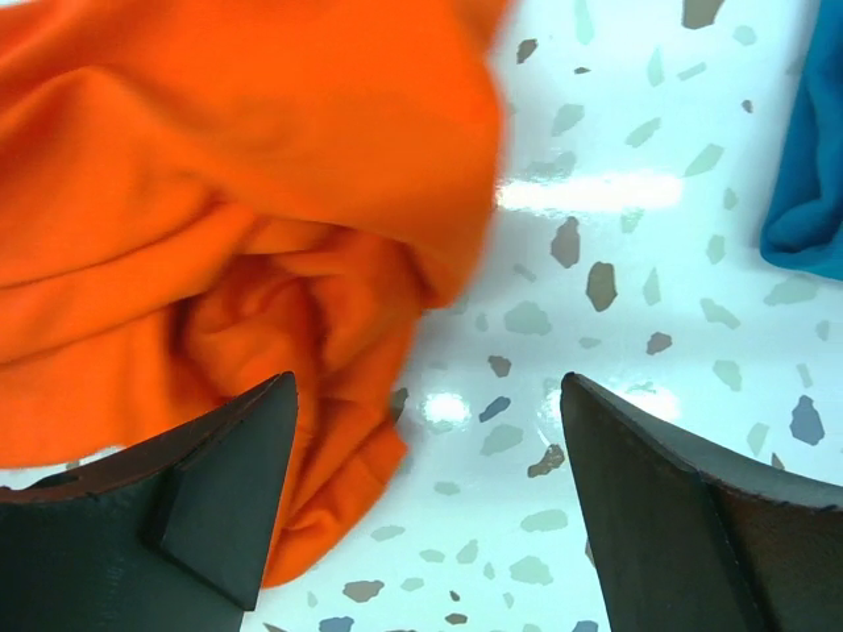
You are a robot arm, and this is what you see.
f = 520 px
how far do I still have to push forward to be even with the orange tee at pixel 287,260
Report lengths in centimetres. Roughly is fine. Return JSON.
=> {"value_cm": 6}
Left or right: which way must the jaws travel to line up with the orange tee at pixel 287,260? Return JSON.
=> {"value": "left"}
